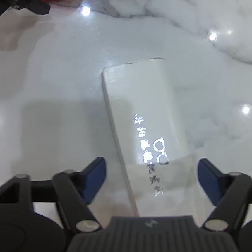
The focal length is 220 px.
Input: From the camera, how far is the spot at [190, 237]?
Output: about 0.051 metres
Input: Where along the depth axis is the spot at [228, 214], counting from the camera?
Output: about 0.061 metres
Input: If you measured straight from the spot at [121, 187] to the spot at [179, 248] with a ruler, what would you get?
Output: about 0.143 metres
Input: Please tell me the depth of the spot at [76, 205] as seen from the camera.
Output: about 0.072 metres
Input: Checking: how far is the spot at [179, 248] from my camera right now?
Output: about 0.048 metres
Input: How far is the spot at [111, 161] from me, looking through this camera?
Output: about 0.189 metres
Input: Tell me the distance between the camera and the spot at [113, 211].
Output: about 0.186 metres
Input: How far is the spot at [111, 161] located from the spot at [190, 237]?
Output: about 0.141 metres
